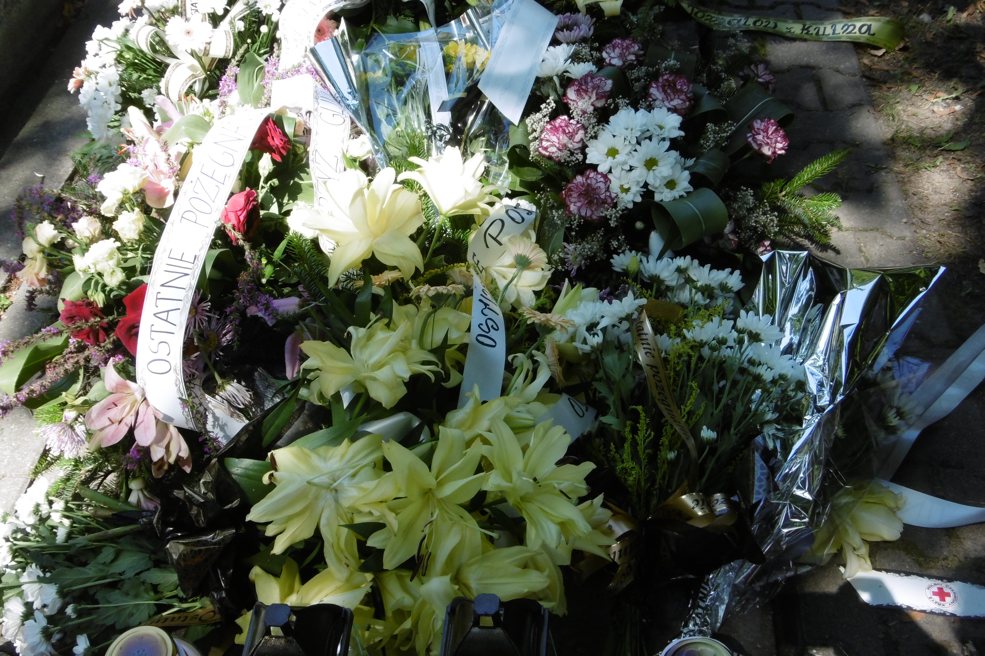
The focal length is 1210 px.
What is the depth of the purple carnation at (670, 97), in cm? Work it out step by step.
Endpoints: (648, 94), (692, 94)
Actual span ≈ 6.7 cm
Apparent span = 692 - 648 = 44 px
Depth = focal length · actual span / apparent span = 1210 · 6.7 / 44 = 184.2 cm
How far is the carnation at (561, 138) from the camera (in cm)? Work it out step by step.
Endpoints: (539, 138), (584, 138)
Actual span ≈ 6.4 cm
Apparent span = 584 - 539 = 45 px
Depth = focal length · actual span / apparent span = 1210 · 6.4 / 45 = 172.1 cm
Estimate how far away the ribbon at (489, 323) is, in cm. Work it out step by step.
Endpoints: (503, 203), (464, 404)
Actual span ≈ 26.5 cm
Apparent span = √((503 - 464)² + (404 - 203)²) = 205 px
Depth = focal length · actual span / apparent span = 1210 · 26.5 / 205 = 156.4 cm
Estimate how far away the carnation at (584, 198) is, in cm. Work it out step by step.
Endpoints: (568, 211), (607, 177)
Actual span ≈ 7.0 cm
Apparent span = √((607 - 568)² + (211 - 177)²) = 52 px
Depth = focal length · actual span / apparent span = 1210 · 7.0 / 52 = 162.9 cm
